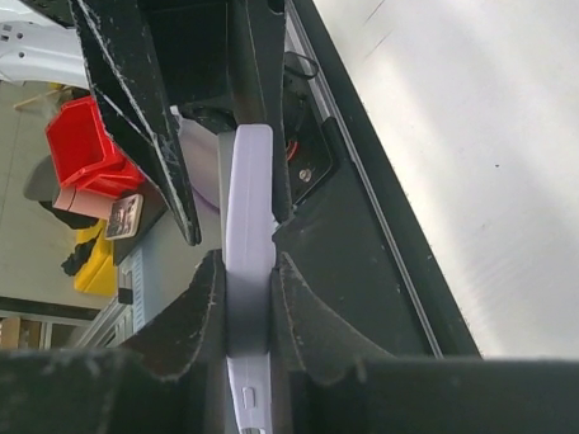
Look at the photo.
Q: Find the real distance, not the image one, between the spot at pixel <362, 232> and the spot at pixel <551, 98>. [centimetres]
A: My estimate is 17.8 cm.
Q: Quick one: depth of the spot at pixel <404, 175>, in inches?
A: I'd estimate 16.5 in.
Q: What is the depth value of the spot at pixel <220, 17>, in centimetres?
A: 19.5 cm or so.
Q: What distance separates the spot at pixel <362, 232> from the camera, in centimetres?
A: About 44.0 cm.
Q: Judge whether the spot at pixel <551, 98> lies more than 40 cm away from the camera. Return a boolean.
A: false
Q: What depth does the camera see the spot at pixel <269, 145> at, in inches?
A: Its depth is about 5.8 in.
